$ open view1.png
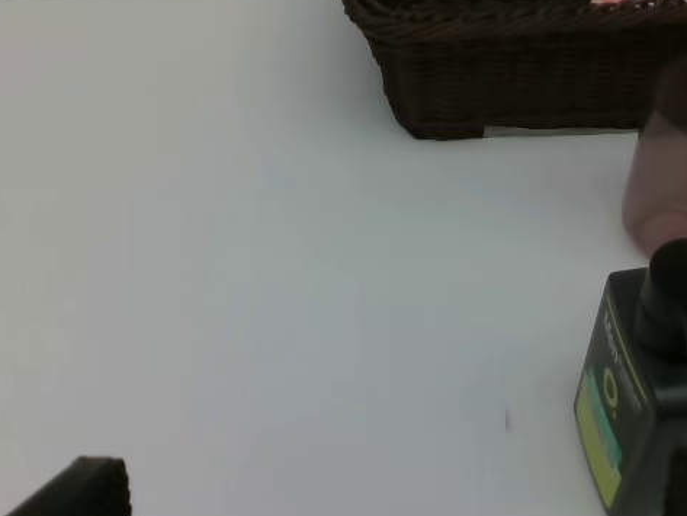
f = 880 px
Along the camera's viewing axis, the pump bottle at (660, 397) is thirty-one centimetres out.
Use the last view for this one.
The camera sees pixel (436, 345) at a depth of forty-five centimetres.
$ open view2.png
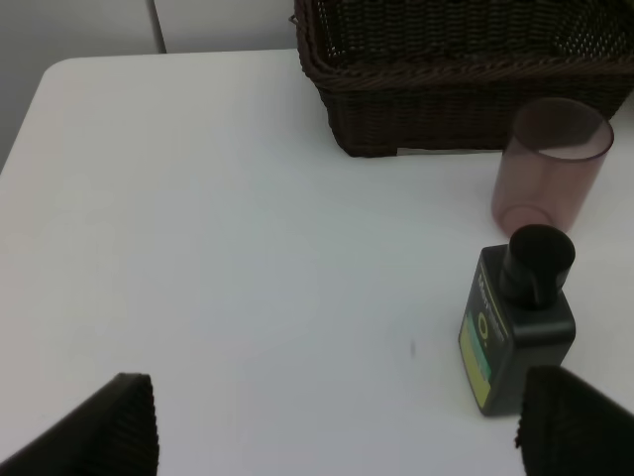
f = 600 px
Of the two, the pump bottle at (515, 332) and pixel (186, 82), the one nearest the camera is the pump bottle at (515, 332).
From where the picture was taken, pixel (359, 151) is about fifty-four centimetres away.
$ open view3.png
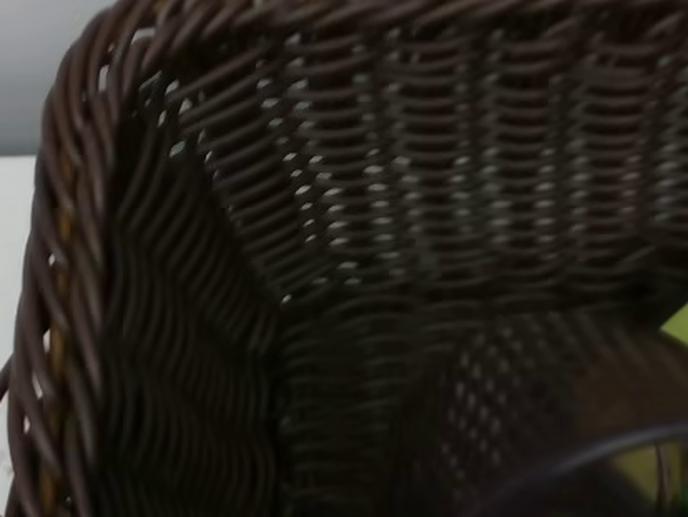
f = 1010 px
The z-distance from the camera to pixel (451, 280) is twenty-seven centimetres.
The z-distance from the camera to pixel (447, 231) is twenty-six centimetres.
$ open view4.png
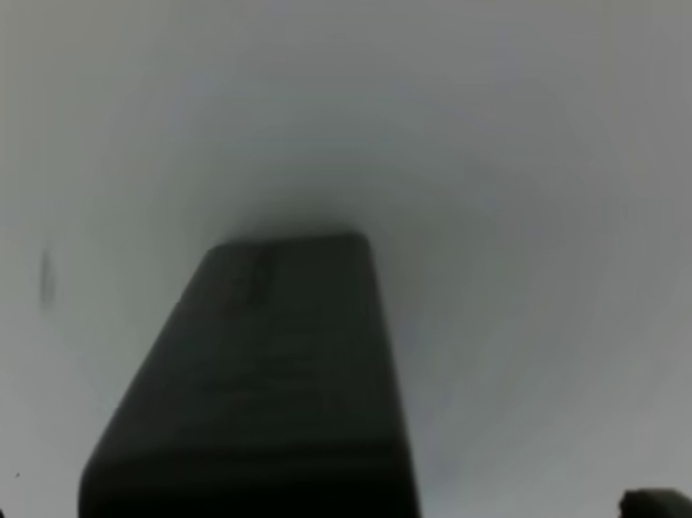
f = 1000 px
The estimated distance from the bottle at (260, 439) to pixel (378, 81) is ten centimetres.
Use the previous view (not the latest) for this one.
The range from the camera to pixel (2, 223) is twenty-eight centimetres.
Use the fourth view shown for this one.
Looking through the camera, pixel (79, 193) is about eighteen centimetres away.
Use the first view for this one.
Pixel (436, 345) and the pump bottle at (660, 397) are fifteen centimetres apart.
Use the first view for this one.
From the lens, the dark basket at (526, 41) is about forty-seven centimetres away.
